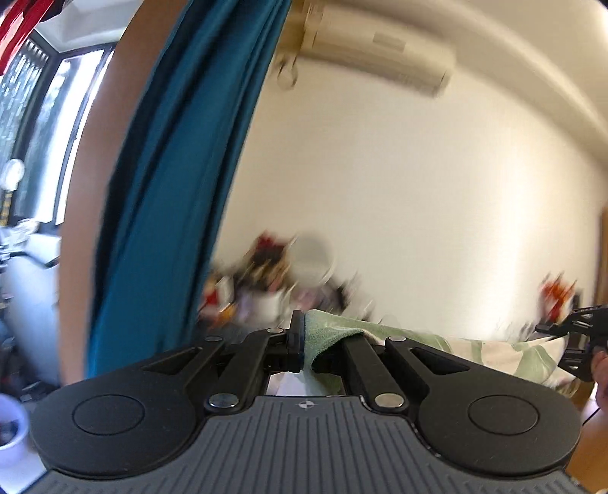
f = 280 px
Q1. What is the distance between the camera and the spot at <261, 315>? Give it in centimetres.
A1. 103.4 cm

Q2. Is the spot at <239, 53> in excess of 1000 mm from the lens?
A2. nope

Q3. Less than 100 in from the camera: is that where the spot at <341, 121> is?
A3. yep

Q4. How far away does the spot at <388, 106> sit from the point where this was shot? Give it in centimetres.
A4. 125.9 cm

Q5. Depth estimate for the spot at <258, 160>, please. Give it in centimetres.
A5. 120.6 cm

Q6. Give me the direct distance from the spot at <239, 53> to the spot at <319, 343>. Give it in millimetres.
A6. 657 mm

